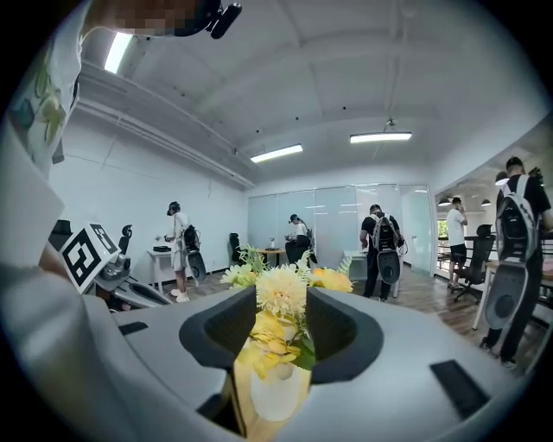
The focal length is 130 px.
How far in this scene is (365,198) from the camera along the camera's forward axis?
3.16m

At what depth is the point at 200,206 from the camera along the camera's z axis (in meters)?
3.25

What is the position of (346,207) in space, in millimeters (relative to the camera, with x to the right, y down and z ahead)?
(1819, -407, 3350)

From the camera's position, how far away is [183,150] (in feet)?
7.36

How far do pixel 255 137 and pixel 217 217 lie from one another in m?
2.61

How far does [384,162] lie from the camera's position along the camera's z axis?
2.97 metres

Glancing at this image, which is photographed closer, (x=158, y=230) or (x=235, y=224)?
(x=158, y=230)

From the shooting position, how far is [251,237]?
14.767ft

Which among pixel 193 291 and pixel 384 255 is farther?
pixel 193 291

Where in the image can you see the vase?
(274, 396)

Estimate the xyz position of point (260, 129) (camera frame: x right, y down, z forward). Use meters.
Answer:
(-0.527, -2.576, 3.182)

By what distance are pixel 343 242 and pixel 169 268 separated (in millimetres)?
4339

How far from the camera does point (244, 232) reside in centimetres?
468.0

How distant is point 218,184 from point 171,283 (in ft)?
9.92

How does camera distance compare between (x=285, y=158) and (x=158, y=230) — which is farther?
(x=285, y=158)

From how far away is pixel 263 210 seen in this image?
4.39 meters

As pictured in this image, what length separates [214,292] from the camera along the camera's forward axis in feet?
7.77

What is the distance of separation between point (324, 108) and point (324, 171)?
5.720 feet
